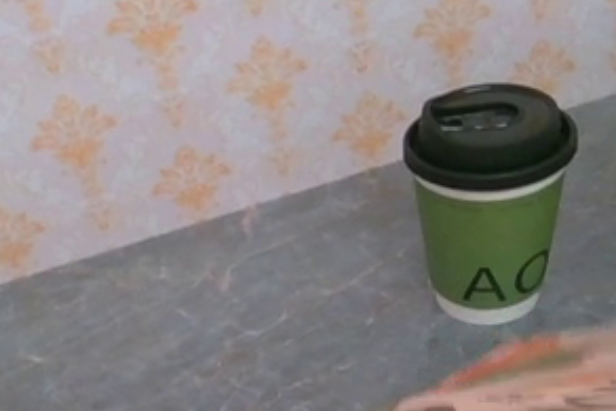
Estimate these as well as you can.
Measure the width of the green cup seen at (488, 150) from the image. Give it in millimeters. 77 millimeters or so.
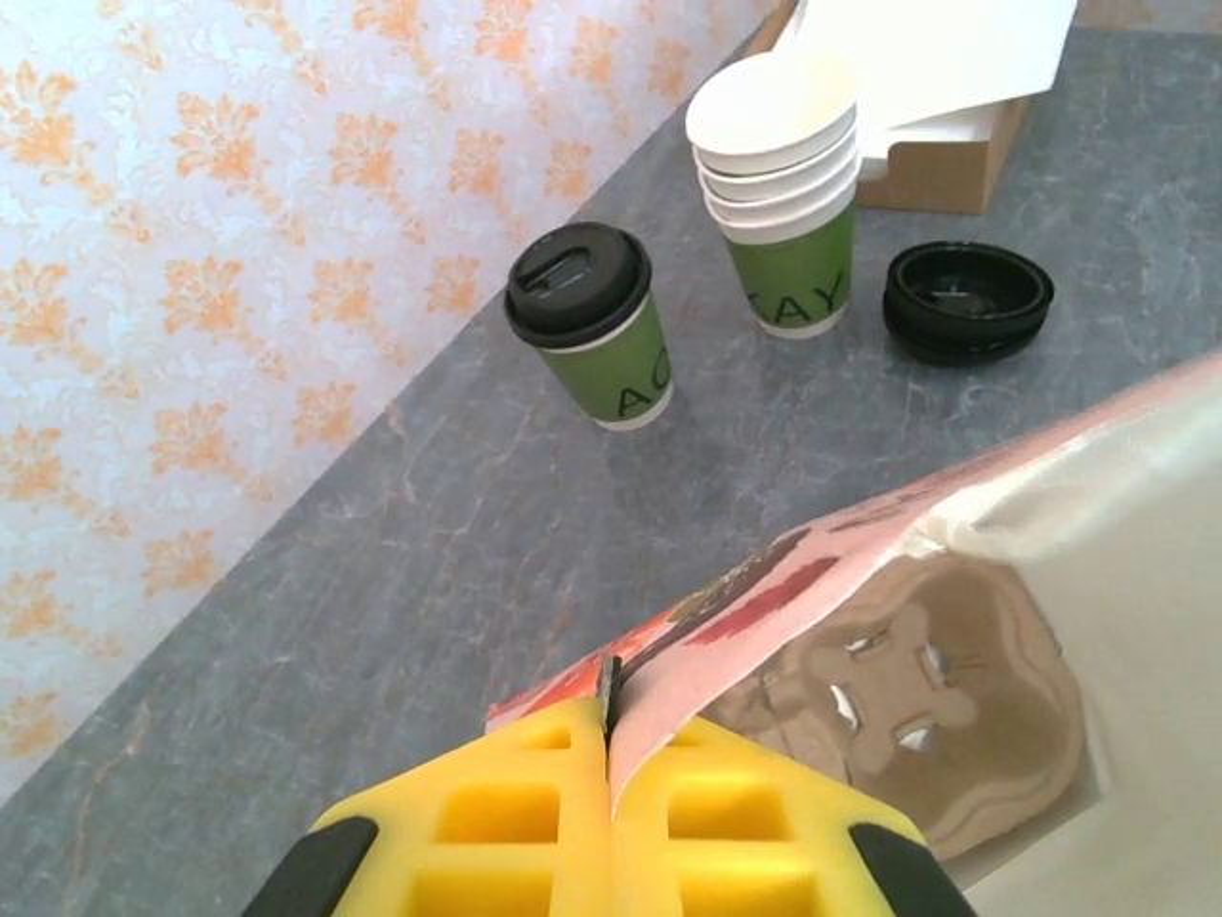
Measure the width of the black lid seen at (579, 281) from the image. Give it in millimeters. 86 millimeters or so.
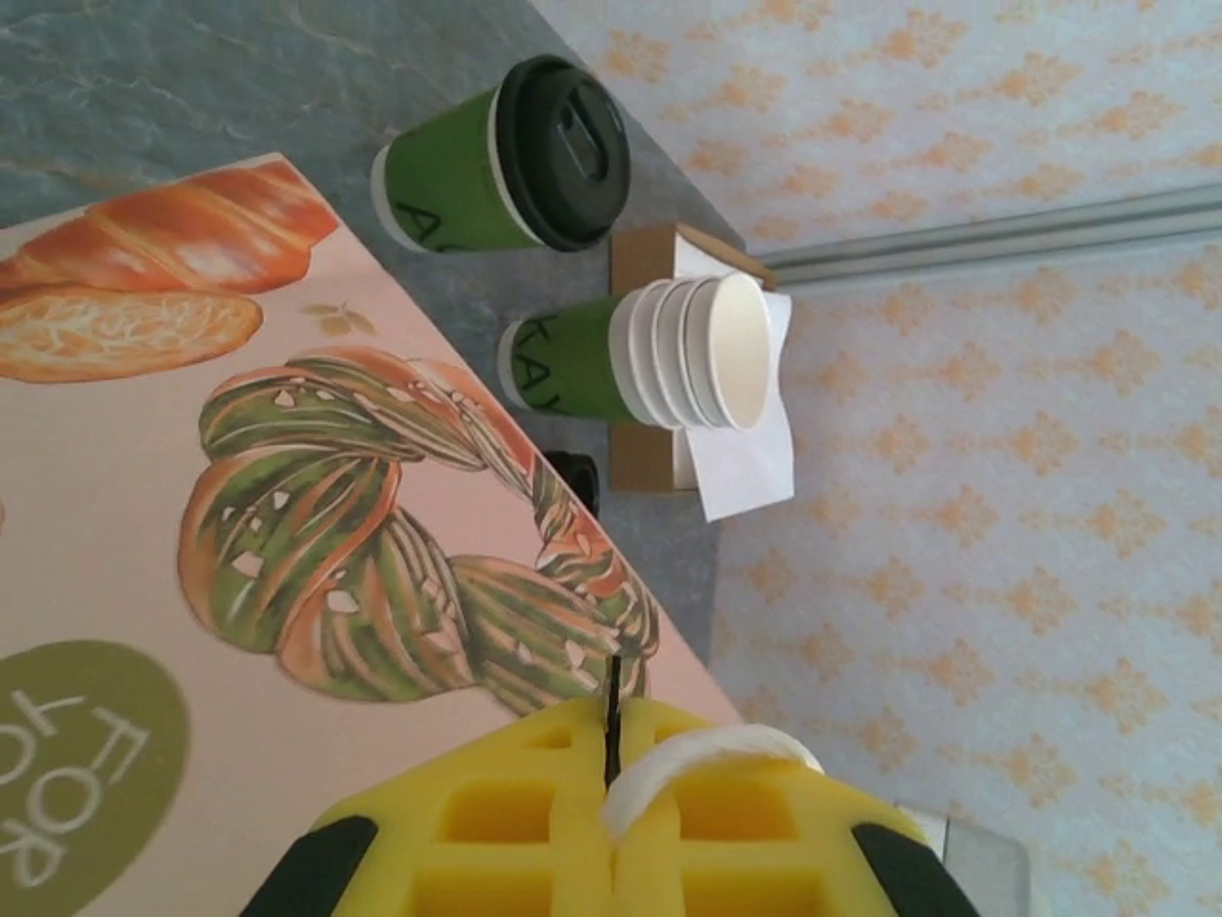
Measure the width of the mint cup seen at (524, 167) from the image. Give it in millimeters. 75 millimeters or so.
